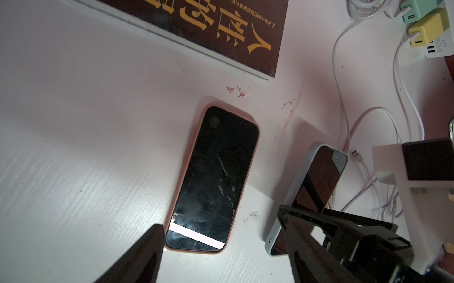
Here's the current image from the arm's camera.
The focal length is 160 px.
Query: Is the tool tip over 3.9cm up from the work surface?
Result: yes
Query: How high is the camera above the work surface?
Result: The camera is at 17.5cm.
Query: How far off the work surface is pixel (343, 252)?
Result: Its height is 10.2cm.
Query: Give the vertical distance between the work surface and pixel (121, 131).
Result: Its height is 0.0cm.
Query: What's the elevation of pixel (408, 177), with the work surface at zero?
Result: Its height is 11.3cm.
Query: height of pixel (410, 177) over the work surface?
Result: It's 11.4cm up.
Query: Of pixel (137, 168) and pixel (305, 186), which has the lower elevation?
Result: Pixel (137, 168) is lower.
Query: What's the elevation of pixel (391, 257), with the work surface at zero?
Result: Its height is 12.3cm.
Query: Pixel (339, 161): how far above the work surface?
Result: Its height is 4.1cm.
